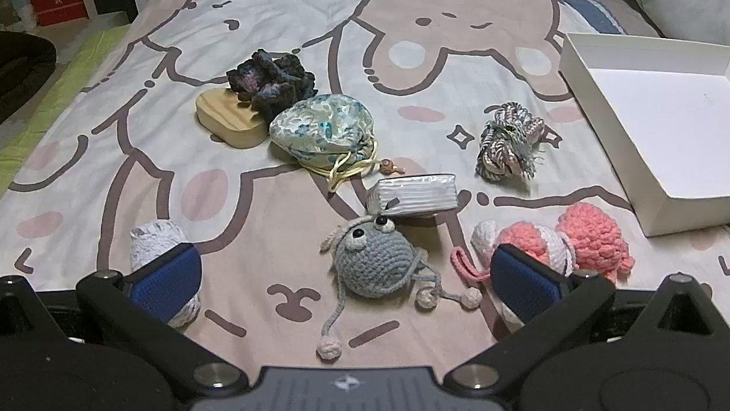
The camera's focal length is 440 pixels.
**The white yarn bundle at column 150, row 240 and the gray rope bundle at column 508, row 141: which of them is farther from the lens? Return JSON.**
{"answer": "gray rope bundle"}

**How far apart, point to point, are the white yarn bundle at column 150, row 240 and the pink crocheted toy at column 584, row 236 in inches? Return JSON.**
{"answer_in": 12.0}

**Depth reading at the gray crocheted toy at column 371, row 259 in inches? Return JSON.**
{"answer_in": 10.5}

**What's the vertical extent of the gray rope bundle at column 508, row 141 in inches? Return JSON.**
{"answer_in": 1.3}

